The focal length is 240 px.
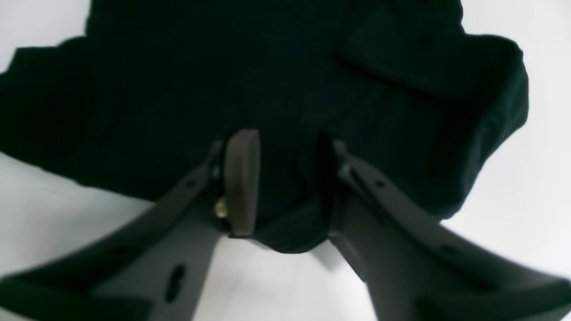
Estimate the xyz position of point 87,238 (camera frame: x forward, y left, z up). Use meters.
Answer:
(0.176, 0.144, -0.056)

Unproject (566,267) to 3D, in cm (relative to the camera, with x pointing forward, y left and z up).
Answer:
(24.1, -28.5, -10.8)

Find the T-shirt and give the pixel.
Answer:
(267, 80)

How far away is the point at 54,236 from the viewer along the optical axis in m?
0.175

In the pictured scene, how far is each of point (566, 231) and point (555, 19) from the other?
26.1cm

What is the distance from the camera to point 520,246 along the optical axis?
243 mm

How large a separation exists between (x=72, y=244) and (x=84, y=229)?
0.042 feet

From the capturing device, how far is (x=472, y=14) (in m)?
0.291

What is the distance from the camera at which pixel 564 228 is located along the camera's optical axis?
0.817 feet

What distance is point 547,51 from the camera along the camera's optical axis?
284mm

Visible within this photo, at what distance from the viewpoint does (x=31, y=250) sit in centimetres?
17.2

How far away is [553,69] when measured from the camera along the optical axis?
279mm

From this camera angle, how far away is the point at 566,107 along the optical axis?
0.887ft
